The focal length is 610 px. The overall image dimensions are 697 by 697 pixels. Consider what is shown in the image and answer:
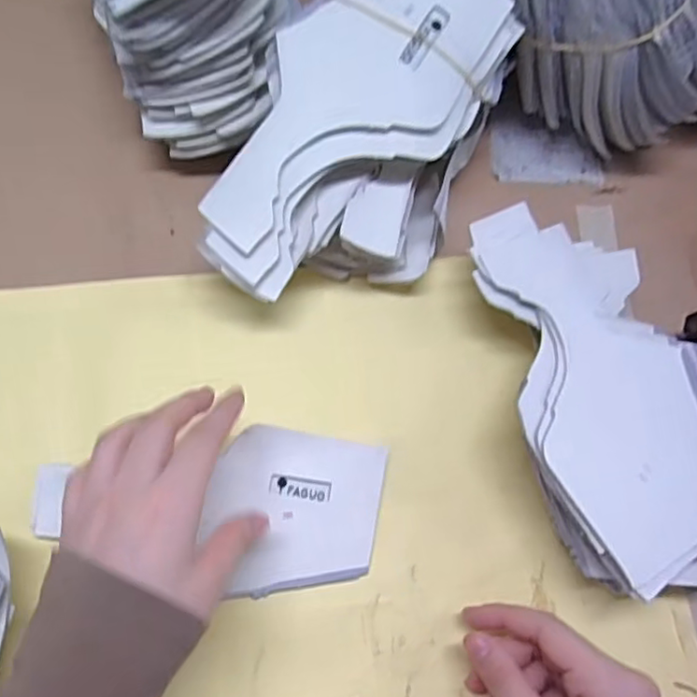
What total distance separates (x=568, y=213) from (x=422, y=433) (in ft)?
0.598

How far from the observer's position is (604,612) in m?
0.344

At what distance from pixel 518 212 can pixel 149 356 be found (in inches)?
9.17

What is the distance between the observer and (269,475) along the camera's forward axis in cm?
33.7

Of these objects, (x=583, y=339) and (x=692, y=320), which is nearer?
(x=583, y=339)

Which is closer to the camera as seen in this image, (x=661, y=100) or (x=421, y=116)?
(x=421, y=116)

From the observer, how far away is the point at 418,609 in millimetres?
329

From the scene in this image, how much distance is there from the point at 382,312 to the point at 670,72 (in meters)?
0.202

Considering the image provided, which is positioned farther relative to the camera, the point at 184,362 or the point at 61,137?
the point at 61,137

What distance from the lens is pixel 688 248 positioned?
1.465 feet

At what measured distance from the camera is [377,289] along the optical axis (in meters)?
0.403

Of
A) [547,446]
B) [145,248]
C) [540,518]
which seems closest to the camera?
[547,446]

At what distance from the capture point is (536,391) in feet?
1.120

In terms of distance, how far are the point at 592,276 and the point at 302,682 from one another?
28.6 cm

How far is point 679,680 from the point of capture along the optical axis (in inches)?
13.15

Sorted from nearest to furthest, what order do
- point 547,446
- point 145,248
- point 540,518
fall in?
point 547,446 < point 540,518 < point 145,248

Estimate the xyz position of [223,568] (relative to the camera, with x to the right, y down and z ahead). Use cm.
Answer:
(-5.6, 9.9, 25.7)

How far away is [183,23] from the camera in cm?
36.6

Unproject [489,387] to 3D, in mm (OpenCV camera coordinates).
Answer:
(82, 26, 384)

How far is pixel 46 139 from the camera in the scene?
408 millimetres

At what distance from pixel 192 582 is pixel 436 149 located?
10.59 inches

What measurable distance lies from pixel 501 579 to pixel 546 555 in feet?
0.097

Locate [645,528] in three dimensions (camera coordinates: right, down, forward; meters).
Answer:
(0.148, 0.093, 0.320)
